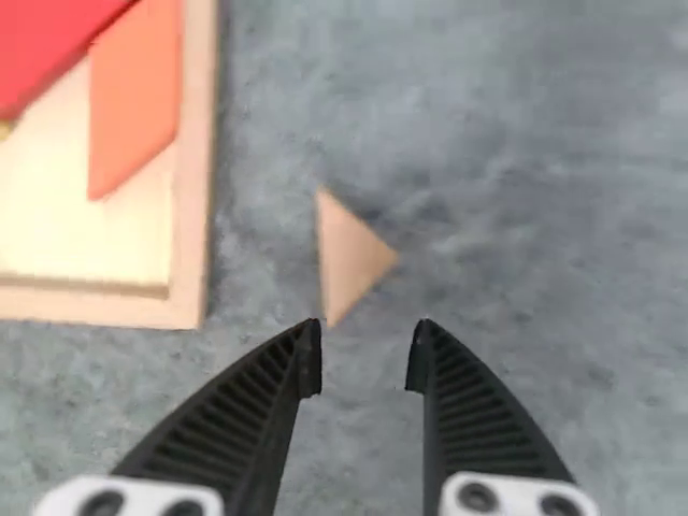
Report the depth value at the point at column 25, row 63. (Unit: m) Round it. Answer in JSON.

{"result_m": 0.14}

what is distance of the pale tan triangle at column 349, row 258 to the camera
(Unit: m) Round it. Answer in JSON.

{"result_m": 0.16}

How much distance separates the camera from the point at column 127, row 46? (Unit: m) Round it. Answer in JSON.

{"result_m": 0.15}

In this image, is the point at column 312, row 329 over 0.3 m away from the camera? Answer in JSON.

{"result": false}

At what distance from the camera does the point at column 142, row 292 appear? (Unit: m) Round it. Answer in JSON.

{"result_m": 0.16}

